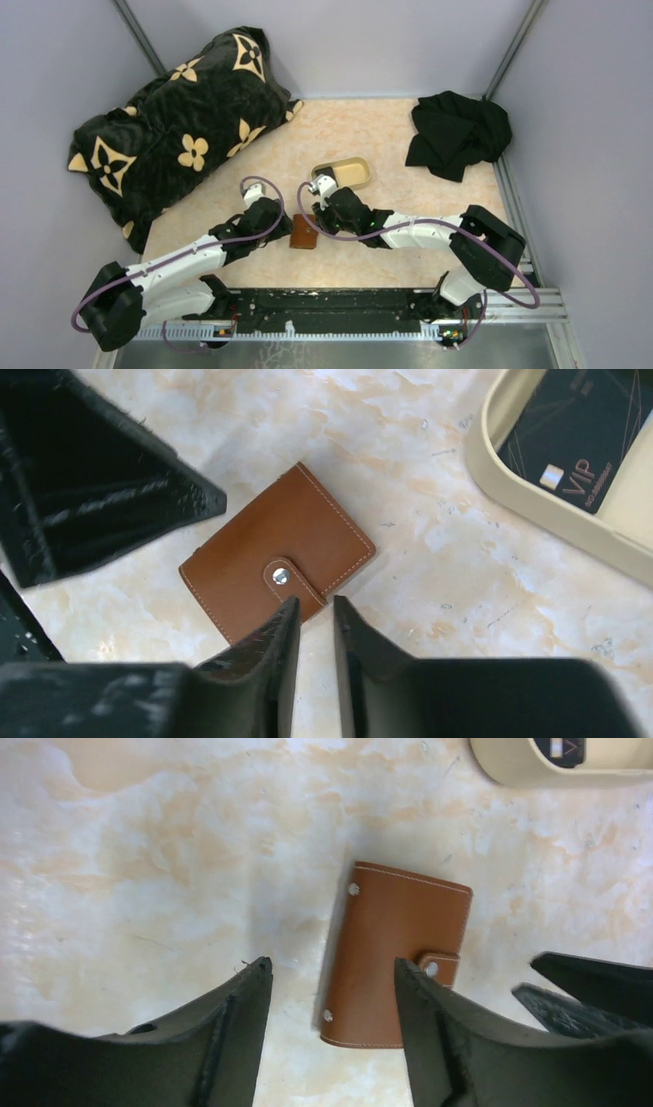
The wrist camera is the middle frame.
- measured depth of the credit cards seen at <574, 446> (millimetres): 173
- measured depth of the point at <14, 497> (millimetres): 98
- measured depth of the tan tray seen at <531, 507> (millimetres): 173
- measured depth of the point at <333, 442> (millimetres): 220
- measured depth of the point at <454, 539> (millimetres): 203
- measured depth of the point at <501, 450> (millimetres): 178
